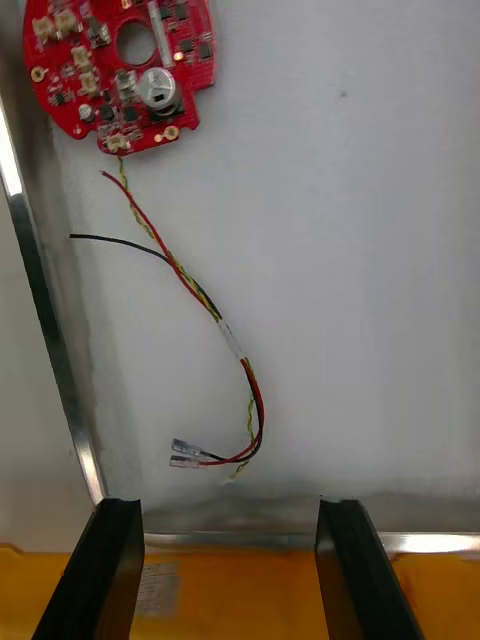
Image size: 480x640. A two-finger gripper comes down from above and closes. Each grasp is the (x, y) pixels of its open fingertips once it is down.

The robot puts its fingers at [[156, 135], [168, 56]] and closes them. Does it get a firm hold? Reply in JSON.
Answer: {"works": true}

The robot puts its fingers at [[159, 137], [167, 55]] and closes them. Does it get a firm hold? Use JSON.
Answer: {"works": true}

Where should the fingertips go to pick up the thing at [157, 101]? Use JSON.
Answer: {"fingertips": [[131, 122], [196, 69]]}

